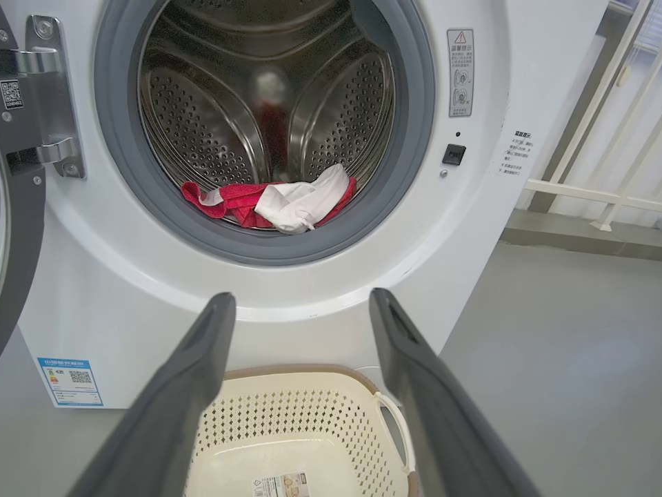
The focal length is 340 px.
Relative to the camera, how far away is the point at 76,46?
25.8 cm

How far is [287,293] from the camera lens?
0.436 metres

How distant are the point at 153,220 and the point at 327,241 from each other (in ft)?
0.646

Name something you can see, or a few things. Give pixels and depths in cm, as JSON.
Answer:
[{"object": "white washing machine", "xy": [478, 228], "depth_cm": 40.8}, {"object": "cream basket", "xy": [230, 425], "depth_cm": 48.2}]

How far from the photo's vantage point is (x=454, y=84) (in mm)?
331

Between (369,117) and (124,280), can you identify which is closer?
(124,280)

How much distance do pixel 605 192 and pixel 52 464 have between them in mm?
1863

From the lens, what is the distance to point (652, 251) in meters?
1.356

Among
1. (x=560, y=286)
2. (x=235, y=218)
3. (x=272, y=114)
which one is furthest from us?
(x=560, y=286)

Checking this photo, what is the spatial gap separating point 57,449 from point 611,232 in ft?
6.040

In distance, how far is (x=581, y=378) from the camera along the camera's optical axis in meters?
0.768

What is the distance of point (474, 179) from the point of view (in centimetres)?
38.2

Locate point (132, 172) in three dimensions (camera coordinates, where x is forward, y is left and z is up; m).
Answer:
(0.320, 0.199, 0.075)

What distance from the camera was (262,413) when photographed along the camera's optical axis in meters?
0.497

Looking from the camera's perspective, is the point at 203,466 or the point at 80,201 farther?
the point at 203,466

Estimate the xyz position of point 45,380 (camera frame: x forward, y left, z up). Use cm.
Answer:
(43.2, 39.5, -18.4)

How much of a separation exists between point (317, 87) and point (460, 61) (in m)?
0.326

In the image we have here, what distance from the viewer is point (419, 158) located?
36.6 centimetres
